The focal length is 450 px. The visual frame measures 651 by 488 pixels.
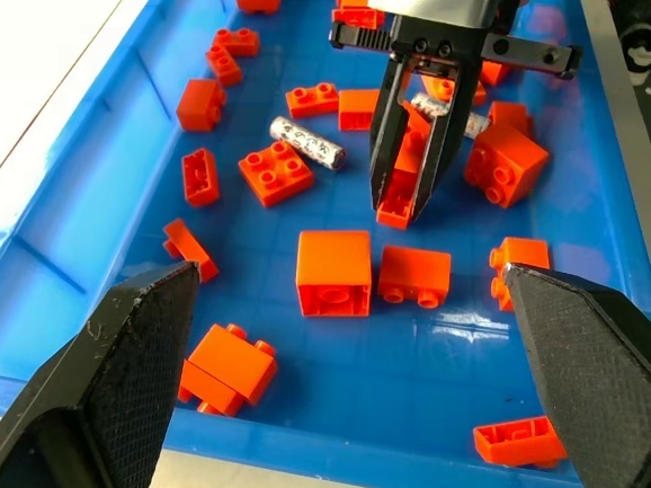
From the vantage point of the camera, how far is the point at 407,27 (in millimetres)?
178

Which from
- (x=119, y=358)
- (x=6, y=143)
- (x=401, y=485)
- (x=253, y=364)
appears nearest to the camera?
(x=119, y=358)

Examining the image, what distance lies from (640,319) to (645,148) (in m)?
0.230

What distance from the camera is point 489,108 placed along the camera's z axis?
0.263m

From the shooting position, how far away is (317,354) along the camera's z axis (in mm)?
187

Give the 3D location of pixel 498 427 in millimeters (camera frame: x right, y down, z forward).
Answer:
(63, 67, 162)

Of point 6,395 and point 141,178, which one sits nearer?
point 6,395

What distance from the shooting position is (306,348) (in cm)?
18.8

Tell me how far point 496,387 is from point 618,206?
0.267ft

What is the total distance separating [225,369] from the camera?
0.170 meters

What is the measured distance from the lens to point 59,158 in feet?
0.580

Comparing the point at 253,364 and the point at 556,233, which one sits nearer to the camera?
the point at 253,364

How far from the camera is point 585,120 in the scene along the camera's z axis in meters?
0.186

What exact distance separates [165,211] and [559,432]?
0.202 m

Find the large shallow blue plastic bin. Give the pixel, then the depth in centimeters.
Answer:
[67,241], 18.4 centimeters

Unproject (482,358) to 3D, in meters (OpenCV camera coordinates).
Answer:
(0.065, 0.048, 0.184)

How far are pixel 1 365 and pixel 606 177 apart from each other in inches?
9.09

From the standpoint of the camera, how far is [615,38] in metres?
0.305
